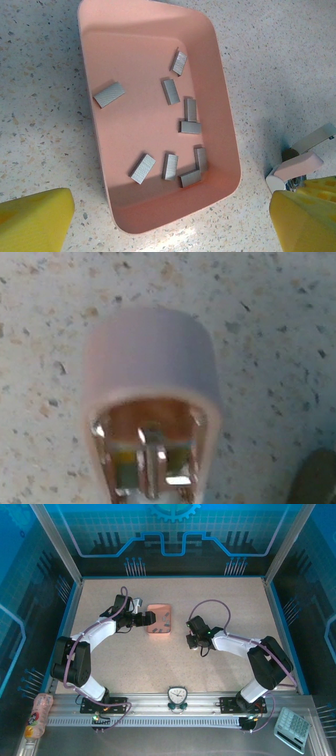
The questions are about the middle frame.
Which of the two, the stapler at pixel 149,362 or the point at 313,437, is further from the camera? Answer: the point at 313,437
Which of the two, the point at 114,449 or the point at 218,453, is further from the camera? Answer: the point at 218,453
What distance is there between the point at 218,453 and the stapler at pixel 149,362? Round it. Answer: 8 centimetres
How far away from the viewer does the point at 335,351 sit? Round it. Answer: 14 centimetres
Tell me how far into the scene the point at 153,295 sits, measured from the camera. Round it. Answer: 14 centimetres
